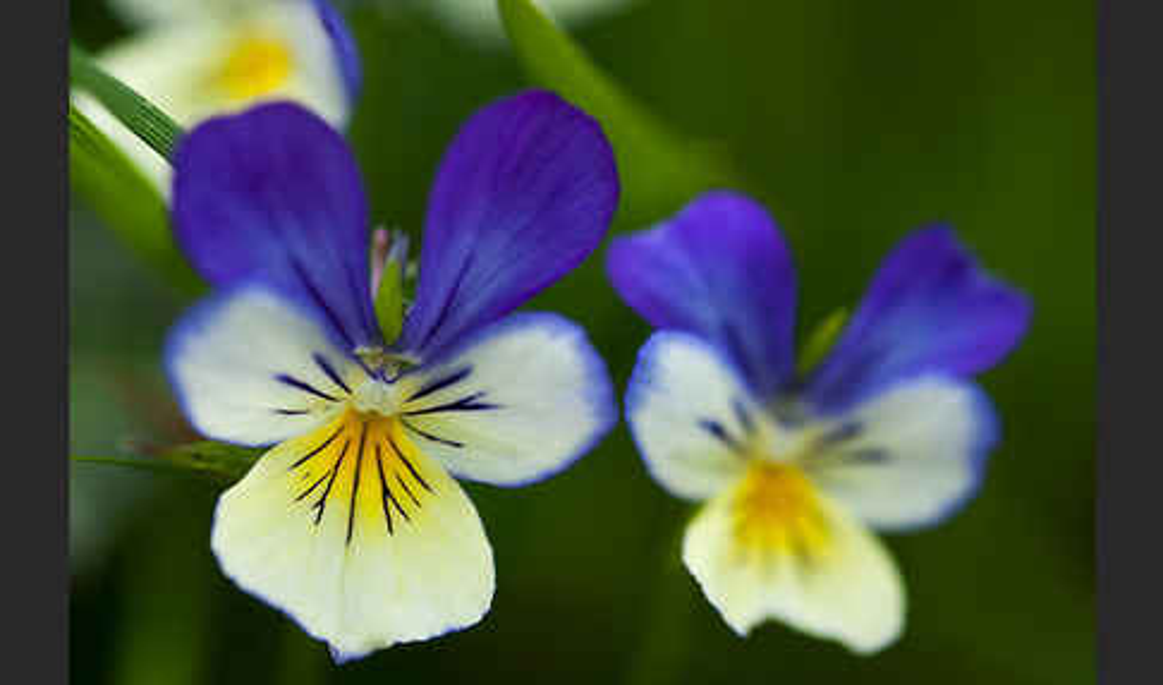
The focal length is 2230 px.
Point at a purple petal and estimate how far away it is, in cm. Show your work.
Pixel: (508, 214)
Edge pixels: (415, 353), (580, 111)
Apparent size = sqrt((580 - 415)^2 + (353 - 111)^2) = 293 px
Real size: about 1.5 cm
Distance from the camera = focal length * real size / apparent size = 2230 * 1.5 / 293 = 11.4 cm
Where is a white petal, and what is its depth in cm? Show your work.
Pixel: (357, 537)
Edge pixels: (226, 492), (491, 585)
Apparent size = sqrt((491 - 226)^2 + (585 - 492)^2) = 281 px
Real size: about 1.4 cm
Distance from the camera = focal length * real size / apparent size = 2230 * 1.4 / 281 = 11.1 cm
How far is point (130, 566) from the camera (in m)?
0.148
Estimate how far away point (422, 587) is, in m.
0.110
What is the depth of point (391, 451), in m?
0.113
